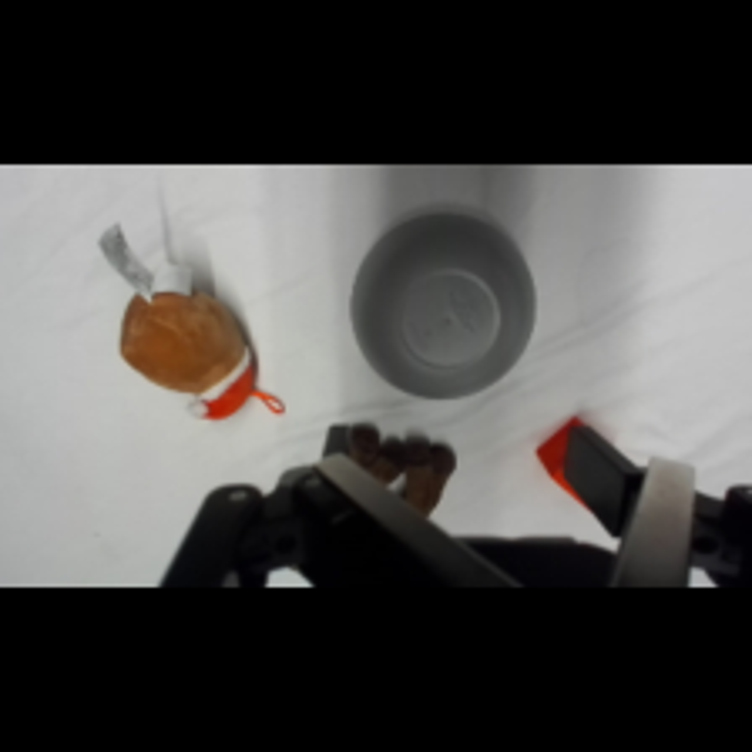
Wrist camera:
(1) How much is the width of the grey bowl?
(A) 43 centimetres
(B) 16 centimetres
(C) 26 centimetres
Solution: (B)
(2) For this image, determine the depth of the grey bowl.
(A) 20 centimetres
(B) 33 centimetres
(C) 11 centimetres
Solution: (B)
